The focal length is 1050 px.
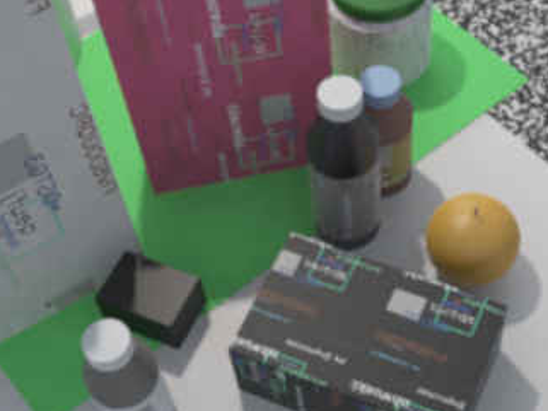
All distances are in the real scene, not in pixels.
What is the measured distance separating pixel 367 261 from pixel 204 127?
171mm

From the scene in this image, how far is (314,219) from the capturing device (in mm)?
815

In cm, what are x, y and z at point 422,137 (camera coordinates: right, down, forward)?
(12.5, -5.7, 87.8)

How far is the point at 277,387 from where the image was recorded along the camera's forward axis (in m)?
0.725

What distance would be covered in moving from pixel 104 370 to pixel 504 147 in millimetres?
395

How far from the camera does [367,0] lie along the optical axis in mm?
840

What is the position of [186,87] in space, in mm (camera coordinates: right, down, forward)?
(-63, -85, 772)

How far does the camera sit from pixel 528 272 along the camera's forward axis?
79.6 centimetres

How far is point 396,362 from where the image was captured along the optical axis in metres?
0.692

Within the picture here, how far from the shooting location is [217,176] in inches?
33.92

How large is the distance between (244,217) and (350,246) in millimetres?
92

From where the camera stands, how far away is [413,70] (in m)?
0.896

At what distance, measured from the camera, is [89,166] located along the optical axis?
2.343 ft

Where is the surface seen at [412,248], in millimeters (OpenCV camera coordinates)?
(109, 33, 818)

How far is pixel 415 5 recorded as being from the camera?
84.2 centimetres
